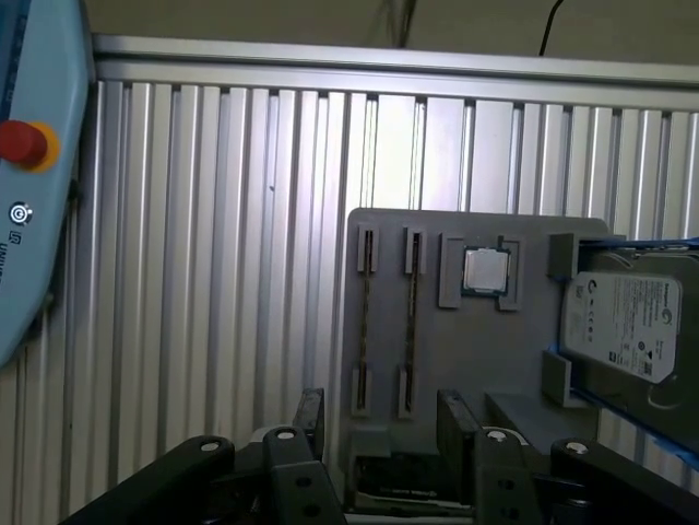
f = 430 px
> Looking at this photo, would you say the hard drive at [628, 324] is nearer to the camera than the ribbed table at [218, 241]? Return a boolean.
True
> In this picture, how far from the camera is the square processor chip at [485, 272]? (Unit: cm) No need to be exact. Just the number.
33
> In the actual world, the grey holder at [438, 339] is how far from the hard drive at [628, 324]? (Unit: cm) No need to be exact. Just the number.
13
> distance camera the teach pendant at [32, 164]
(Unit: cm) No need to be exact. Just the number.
31
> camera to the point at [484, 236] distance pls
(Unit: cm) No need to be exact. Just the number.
34
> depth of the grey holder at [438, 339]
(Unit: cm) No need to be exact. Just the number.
34
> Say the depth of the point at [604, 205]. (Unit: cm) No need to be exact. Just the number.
34
